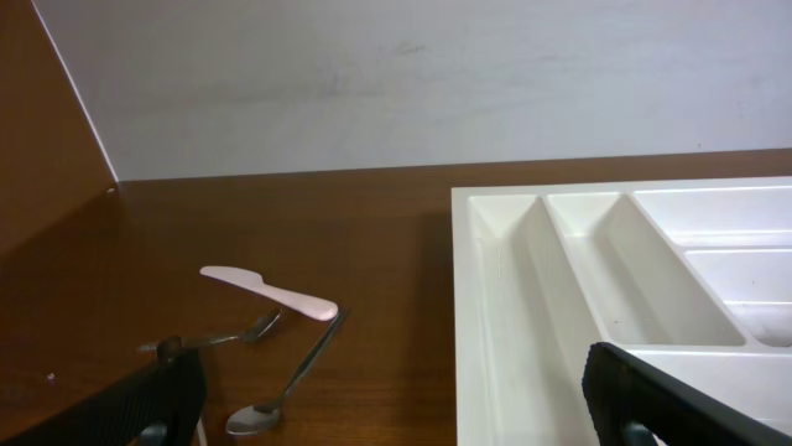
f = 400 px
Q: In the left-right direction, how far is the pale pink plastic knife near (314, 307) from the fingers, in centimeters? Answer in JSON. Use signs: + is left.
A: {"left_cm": 7.4}
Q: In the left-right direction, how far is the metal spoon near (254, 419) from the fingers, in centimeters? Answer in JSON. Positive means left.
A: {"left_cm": 9.5}
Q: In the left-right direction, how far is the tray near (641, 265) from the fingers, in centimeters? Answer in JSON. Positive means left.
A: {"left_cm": -21.5}
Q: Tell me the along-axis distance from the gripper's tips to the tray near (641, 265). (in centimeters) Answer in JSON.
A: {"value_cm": 22.9}
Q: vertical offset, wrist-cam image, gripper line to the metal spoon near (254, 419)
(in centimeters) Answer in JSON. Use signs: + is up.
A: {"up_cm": -16.3}
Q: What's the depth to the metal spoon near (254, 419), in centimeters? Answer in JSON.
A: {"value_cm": 26.7}
